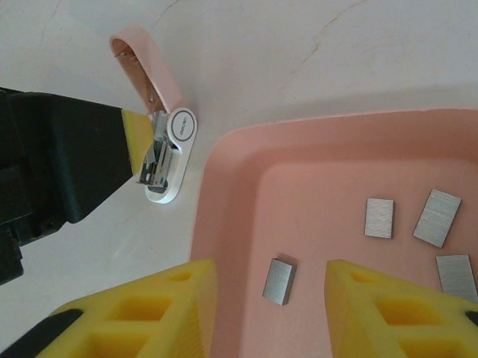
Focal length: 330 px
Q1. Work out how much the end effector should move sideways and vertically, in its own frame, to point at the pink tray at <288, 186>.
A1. Right: 1.0 centimeters / down: 2.6 centimeters.

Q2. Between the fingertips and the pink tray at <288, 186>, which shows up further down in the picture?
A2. The fingertips.

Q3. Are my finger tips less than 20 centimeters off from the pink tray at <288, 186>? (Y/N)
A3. Y.

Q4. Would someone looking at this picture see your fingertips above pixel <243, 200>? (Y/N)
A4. N.

